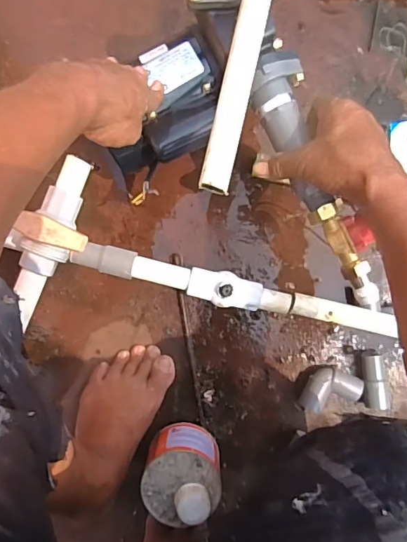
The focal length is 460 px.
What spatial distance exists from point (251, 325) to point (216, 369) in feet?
0.27

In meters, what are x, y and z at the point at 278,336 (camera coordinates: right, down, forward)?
(0.105, 0.093, 0.649)

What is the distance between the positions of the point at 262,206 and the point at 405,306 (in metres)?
0.32

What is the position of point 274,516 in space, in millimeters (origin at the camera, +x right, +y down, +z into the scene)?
(63, 217, 400)

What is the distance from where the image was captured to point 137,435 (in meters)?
0.61

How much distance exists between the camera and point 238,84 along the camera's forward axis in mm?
427

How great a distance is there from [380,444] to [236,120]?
321mm

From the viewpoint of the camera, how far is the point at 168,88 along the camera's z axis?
53.5cm

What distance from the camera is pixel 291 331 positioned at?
0.65 m

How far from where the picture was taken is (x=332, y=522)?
387mm

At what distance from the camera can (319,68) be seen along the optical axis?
0.66 meters

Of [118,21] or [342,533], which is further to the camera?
[118,21]

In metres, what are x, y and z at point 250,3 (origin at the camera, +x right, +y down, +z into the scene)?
(0.042, -0.242, 0.429)

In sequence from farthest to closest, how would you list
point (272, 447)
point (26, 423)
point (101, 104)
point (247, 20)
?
1. point (272, 447)
2. point (247, 20)
3. point (101, 104)
4. point (26, 423)

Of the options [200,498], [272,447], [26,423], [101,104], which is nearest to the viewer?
[26,423]

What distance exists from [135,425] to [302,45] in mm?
573

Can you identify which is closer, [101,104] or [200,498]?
[101,104]

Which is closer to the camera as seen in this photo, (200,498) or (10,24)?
(200,498)

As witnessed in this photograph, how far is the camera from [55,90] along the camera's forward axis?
1.062 feet

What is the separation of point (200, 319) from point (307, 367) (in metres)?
0.17

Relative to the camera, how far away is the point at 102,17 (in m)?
0.67

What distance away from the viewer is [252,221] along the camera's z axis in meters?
0.65

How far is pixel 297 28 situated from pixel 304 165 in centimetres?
31.7
